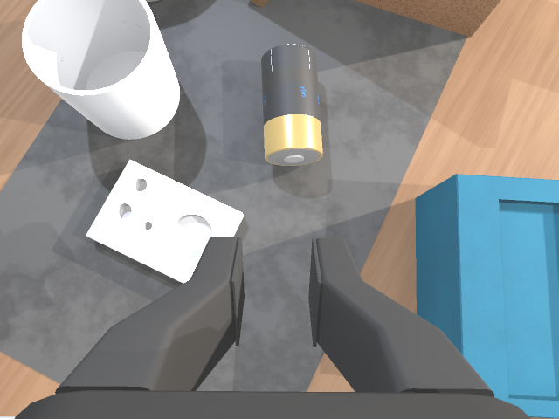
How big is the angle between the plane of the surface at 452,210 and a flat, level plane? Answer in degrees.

Approximately 89°

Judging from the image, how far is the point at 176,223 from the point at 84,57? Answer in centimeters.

Approximately 11.2 centimetres

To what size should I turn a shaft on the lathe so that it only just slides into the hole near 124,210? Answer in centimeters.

Approximately 0.8 centimetres

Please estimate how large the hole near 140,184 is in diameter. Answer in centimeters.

Approximately 0.8 centimetres

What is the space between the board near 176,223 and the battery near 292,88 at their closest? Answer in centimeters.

Approximately 3.3 centimetres

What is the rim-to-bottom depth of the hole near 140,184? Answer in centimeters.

Approximately 0.6 centimetres

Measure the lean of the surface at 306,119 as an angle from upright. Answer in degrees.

Approximately 66°

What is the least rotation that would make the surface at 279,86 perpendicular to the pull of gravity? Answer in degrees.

Approximately 27°

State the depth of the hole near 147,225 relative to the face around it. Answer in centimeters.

Approximately 0.6 centimetres

